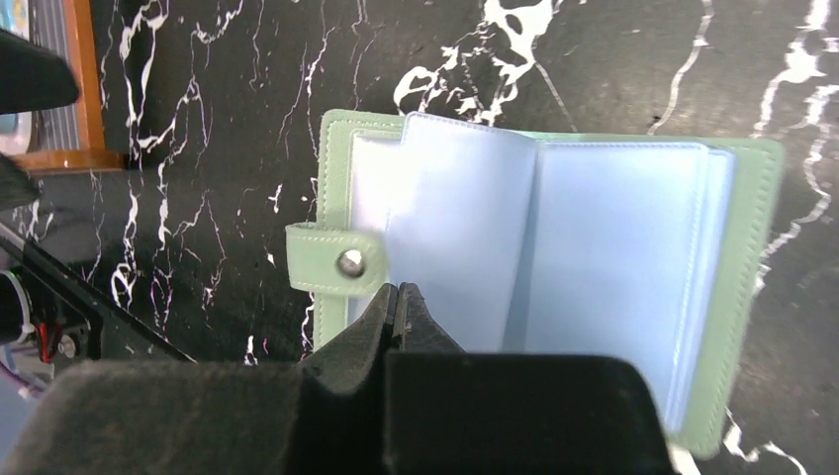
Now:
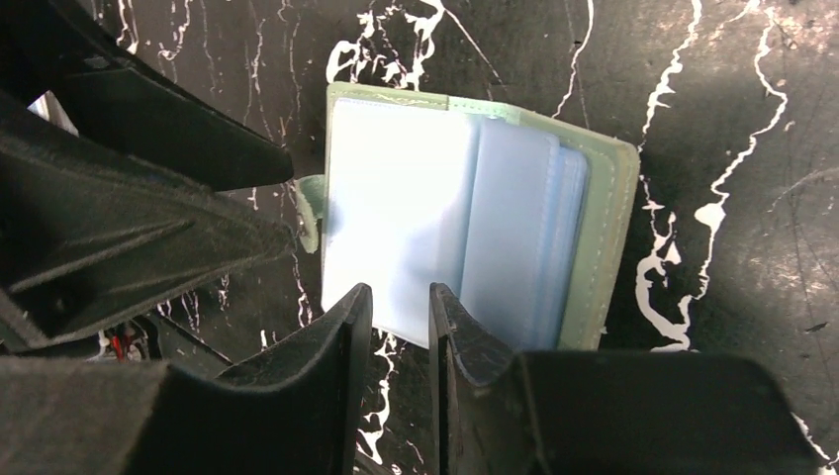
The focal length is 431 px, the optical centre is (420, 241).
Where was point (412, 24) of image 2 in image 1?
[498, 67]
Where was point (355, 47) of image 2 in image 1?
[432, 75]
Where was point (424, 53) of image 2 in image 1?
[506, 96]
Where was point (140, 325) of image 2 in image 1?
[83, 312]
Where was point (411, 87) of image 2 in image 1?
[485, 123]
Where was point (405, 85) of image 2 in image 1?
[479, 120]
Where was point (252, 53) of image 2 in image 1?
[311, 57]
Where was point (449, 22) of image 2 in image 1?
[537, 74]
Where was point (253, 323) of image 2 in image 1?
[241, 327]
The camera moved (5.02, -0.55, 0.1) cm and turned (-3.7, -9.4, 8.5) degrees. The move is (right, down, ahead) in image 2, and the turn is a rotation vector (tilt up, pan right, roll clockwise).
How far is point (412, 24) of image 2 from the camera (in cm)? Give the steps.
In image 1: (498, 67)
Lens distortion: small
With the camera's turn undone = (498, 67) rotated by (3.7, 9.4, -8.5) degrees = (546, 10)
Shift in x = 546 - 412 = 134 px
Pixels from centre = 546 - 420 = 126 px
Depth = (focal length * move right - pixels from centre * move ahead) / shift = (431 * 5.02 - 126 * 0.1) / 134 = (2163.62 - 12.6) / 134 = 2151.02 / 134 = 16.1 cm
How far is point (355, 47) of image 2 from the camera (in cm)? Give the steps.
In image 1: (432, 75)
Lens distortion: small
With the camera's turn undone = (432, 75) rotated by (3.7, 9.4, -8.5) degrees = (477, 34)
Shift in x = 477 - 355 = 122 px
Pixels from centre = 477 - 420 = 57 px
Depth = (focal length * move right - pixels from centre * move ahead) / shift = (431 * 5.02 - 57 * 0.1) / 122 = (2163.62 - 5.7) / 122 = 2157.92 / 122 = 17.7 cm
